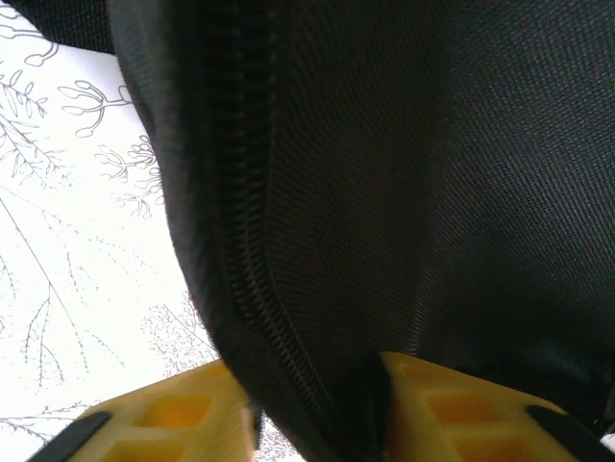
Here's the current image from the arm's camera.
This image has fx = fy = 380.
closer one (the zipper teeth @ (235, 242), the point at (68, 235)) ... the zipper teeth @ (235, 242)
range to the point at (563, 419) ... 0.061m
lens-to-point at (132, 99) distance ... 0.124m
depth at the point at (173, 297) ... 0.165m
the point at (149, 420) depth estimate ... 0.064m
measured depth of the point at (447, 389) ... 0.070m
